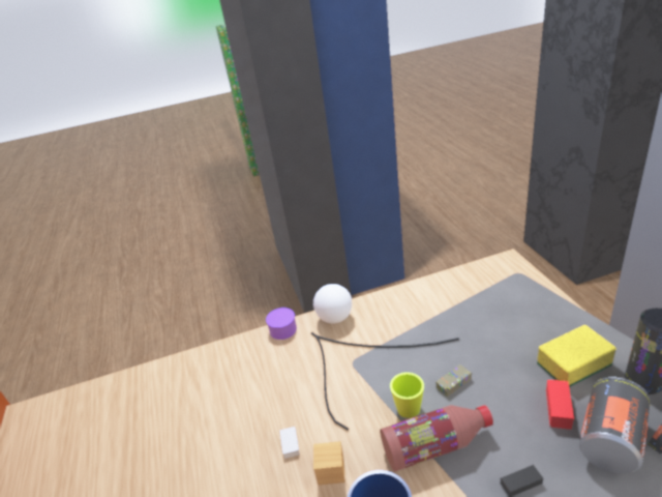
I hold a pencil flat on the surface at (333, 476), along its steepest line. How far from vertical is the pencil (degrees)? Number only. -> 0
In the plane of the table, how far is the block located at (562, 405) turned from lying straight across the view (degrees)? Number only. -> 76
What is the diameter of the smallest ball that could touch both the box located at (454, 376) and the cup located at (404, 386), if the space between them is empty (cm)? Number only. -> 4.0
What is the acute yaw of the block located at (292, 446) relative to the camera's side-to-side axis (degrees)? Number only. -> 79
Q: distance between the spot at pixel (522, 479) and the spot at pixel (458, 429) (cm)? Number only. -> 10.1
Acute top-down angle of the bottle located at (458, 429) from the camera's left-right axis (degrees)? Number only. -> 16
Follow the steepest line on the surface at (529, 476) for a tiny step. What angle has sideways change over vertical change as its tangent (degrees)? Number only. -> 89
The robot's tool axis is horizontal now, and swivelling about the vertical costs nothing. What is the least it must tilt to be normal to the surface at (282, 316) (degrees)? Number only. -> 90
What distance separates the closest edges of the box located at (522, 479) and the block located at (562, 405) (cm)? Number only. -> 8.0
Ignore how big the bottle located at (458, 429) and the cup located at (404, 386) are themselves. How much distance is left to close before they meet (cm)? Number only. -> 2.3
